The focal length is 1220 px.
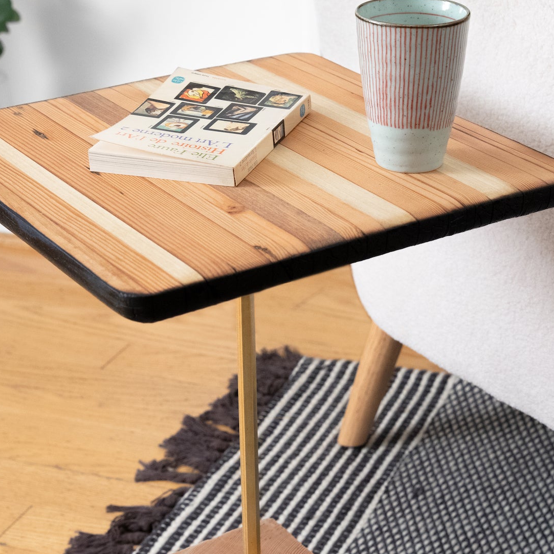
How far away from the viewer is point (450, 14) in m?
0.83

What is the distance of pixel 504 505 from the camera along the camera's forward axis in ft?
4.19

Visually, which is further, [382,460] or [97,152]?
[382,460]

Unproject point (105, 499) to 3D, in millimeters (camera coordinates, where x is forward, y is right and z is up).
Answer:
(1321, -186, -241)

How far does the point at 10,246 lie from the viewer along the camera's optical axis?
194 centimetres

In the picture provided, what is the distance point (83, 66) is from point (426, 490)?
42.0 inches

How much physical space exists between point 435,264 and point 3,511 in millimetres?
548

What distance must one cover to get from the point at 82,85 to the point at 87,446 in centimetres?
85

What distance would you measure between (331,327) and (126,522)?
50cm

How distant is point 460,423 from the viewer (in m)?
1.43

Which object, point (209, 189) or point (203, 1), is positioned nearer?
point (209, 189)

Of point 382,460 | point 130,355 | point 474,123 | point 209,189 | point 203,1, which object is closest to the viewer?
point 209,189

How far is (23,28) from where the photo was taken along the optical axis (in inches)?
82.0

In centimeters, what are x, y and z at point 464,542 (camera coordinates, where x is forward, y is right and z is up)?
(122, 19, -27)

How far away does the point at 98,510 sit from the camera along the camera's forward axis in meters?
1.30

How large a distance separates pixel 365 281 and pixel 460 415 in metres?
0.31

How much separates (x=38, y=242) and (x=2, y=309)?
1.03 meters

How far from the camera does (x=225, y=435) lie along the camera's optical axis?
1.42 metres

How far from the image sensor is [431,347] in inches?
45.0

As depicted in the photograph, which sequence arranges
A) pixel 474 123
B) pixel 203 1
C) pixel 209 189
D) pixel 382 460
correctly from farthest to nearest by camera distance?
pixel 203 1 > pixel 382 460 > pixel 474 123 > pixel 209 189

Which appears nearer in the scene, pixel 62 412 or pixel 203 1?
pixel 62 412

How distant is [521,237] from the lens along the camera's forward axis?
0.99 meters

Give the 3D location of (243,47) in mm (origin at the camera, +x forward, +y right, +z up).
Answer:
(1948, -51, 360)
